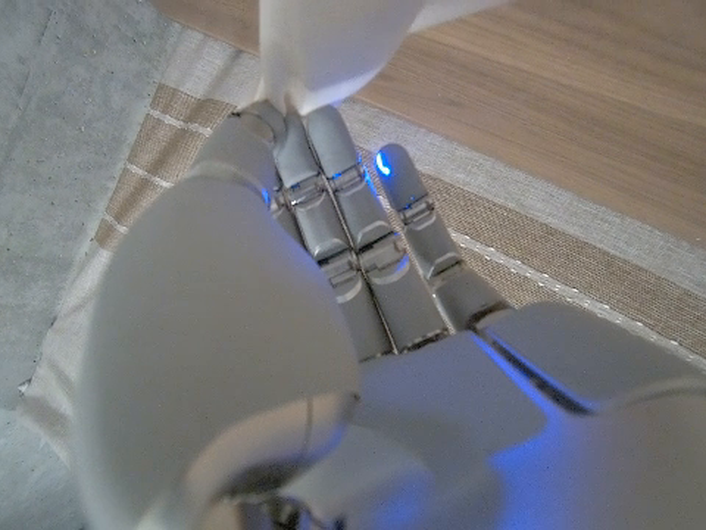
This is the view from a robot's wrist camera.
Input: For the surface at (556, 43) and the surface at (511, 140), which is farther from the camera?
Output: the surface at (511, 140)
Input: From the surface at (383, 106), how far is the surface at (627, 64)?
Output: around 27.0 cm
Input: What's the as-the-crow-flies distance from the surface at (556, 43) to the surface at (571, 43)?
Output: around 0.8 cm
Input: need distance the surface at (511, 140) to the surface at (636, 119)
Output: around 11.5 cm
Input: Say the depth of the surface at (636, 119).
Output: around 25.4 cm
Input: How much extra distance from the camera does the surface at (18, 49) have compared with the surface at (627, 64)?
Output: around 22.1 cm
